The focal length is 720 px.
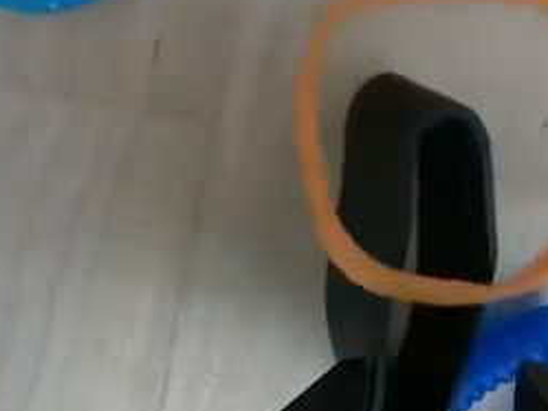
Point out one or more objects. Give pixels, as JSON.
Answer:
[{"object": "orange rubber band", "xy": [478, 128]}]

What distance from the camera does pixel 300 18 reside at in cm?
10.5

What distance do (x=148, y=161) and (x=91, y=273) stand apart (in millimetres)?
20

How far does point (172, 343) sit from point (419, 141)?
0.05m

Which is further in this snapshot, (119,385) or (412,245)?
(119,385)

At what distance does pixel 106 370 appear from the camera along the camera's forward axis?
0.12 meters

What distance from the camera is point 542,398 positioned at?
0.279 feet

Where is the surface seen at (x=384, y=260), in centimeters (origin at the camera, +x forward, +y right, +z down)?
(10.0, 1.6, 0.8)

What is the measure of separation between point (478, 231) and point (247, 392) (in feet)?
0.16

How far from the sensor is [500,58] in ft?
0.37

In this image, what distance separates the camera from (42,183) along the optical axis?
0.11 meters

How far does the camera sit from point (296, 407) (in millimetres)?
84

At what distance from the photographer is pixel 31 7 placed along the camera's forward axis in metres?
0.10

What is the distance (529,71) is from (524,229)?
1.10 inches

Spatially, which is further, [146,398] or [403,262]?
[146,398]

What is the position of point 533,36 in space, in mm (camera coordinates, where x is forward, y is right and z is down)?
(112, 42, -27)

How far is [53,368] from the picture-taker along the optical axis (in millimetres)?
116

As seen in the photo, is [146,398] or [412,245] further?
[146,398]
